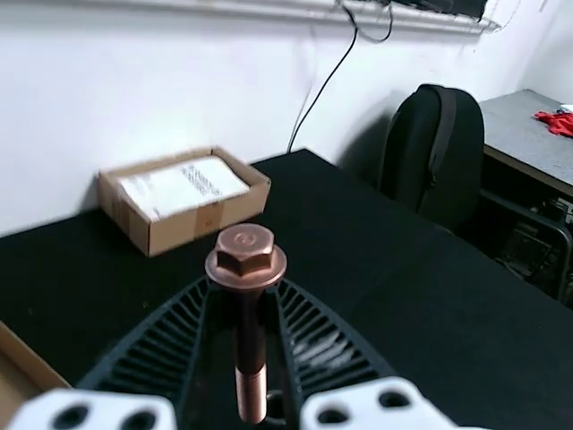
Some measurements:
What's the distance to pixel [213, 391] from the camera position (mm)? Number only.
343
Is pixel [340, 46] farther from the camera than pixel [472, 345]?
yes
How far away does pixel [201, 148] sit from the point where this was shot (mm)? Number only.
643
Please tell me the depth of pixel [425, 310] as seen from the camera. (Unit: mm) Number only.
516
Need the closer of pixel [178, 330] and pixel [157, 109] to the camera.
pixel [178, 330]
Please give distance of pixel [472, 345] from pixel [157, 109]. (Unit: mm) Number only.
496
